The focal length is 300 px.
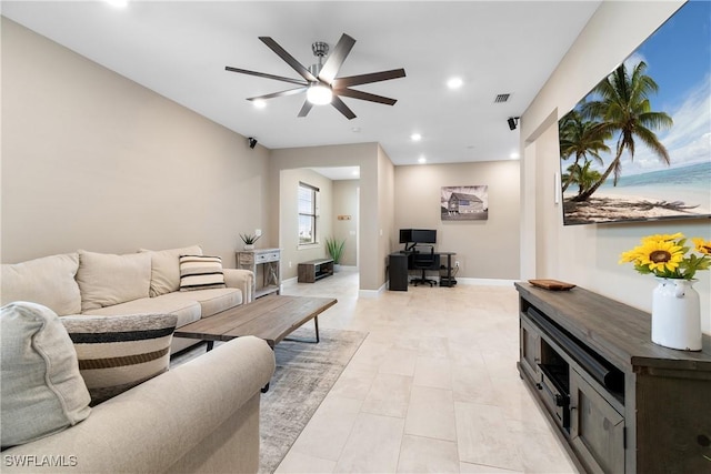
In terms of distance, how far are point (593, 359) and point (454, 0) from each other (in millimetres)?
2295

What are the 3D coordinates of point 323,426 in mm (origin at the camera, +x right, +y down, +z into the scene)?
(-189, 1135, 1782)

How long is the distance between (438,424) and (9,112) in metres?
3.73

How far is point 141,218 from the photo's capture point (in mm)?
3256

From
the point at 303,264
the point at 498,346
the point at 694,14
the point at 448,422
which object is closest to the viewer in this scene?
the point at 694,14

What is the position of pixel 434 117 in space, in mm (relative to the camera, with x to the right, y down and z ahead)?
(1071, -1618, 4023)

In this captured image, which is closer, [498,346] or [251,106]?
[498,346]

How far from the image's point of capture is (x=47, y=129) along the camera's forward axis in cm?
245

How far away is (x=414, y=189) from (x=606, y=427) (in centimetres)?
597

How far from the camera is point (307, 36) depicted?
2.41 m

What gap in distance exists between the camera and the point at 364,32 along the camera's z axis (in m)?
2.35

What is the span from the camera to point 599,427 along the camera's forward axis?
128cm

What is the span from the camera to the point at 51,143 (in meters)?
2.47

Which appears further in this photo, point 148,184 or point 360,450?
point 148,184

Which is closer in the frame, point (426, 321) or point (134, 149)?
point (134, 149)

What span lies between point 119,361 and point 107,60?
3.21 m

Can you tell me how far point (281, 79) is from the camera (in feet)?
7.89

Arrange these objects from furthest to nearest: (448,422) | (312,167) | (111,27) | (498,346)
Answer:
(312,167) → (498,346) → (111,27) → (448,422)

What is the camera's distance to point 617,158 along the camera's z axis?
1.66 meters

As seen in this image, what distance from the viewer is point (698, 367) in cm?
97

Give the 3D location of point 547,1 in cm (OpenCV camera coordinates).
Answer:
(130, -160, 202)

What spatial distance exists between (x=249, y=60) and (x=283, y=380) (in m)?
2.82

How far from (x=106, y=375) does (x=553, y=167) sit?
3690mm
